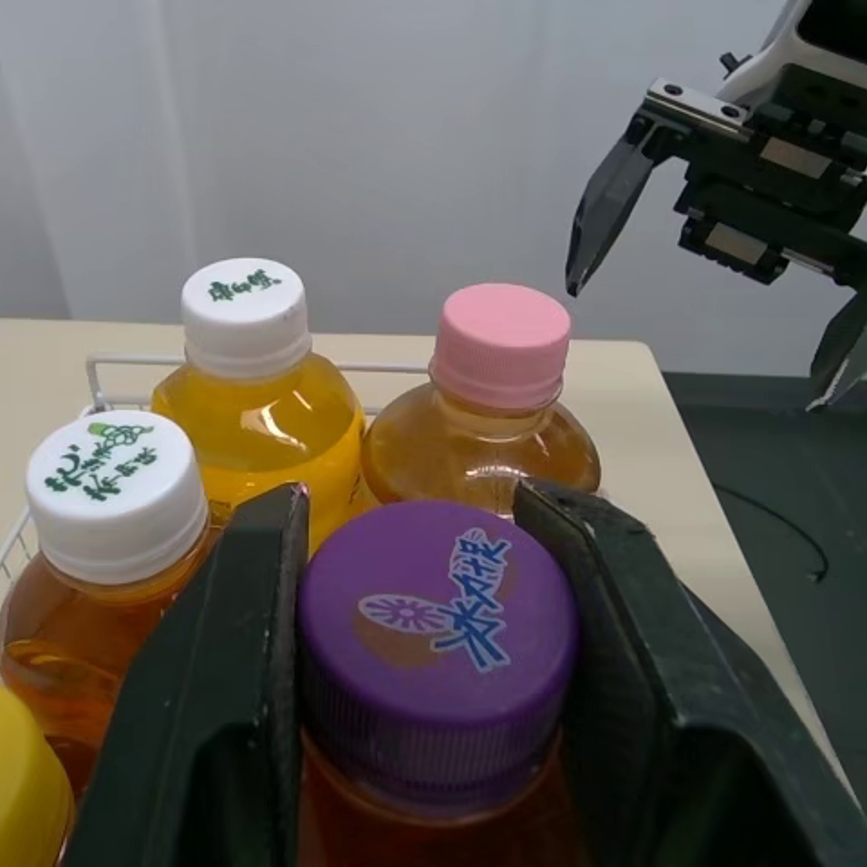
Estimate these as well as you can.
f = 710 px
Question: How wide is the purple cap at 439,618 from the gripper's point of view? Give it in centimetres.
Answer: about 2.7 cm

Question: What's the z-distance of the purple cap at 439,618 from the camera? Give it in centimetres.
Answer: about 7.4 cm

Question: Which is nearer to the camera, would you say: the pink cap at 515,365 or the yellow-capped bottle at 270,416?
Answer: the pink cap

